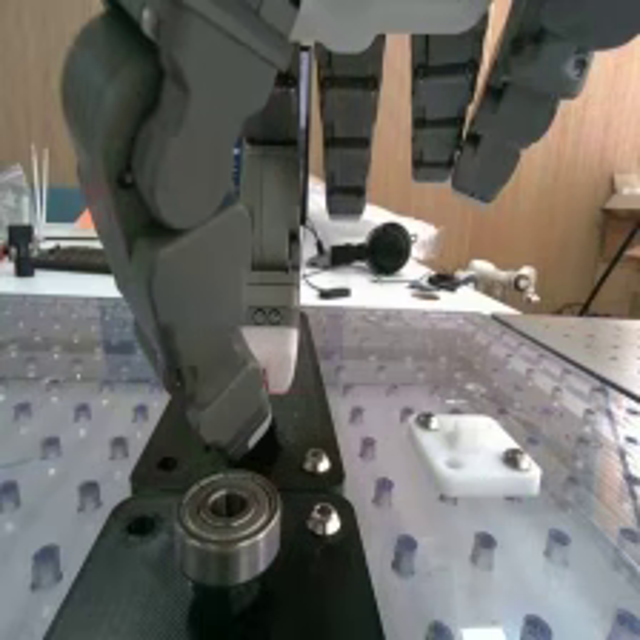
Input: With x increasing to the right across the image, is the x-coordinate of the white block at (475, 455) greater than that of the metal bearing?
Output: yes
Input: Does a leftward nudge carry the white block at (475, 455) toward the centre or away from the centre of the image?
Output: toward the centre
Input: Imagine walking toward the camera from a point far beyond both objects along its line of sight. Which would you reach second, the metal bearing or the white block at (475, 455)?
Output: the metal bearing
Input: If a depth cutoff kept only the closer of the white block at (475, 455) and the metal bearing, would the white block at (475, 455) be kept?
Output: no
